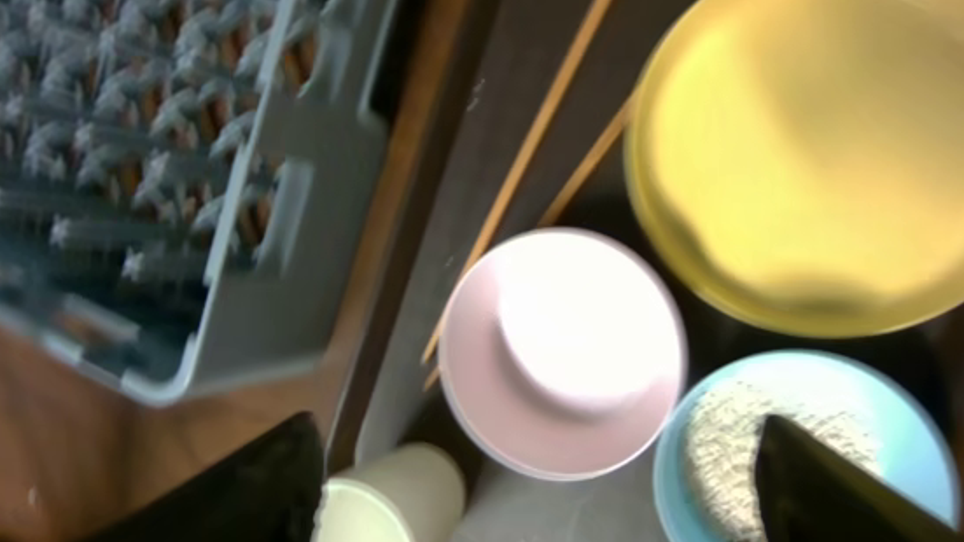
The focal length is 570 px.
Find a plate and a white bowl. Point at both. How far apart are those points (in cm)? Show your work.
Plate: pixel (844, 130), depth: about 28.0 cm
White bowl: pixel (564, 348), depth: about 31.8 cm
Gap across the image: about 17.8 cm
Depth gap = 31.8 - 28.0 = 3.8 cm
Total distance = sqrt(gap across the image^2 + depth gap^2) = sqrt(17.8^2 + 3.8^2) = 18.2 cm
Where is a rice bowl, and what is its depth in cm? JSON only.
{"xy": [726, 455], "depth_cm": 28.2}
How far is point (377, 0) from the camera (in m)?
0.300
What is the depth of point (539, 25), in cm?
32.1
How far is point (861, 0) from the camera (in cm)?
27.2
